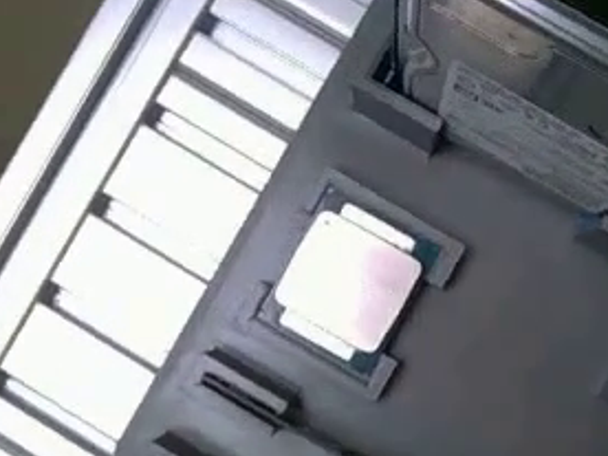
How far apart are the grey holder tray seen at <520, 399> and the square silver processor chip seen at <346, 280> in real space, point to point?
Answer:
0.076 meters.
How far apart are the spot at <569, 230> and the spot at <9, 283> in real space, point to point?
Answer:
0.212 meters.
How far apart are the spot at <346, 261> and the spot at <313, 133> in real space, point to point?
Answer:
0.052 meters.
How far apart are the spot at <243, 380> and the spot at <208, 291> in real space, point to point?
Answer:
0.043 meters.
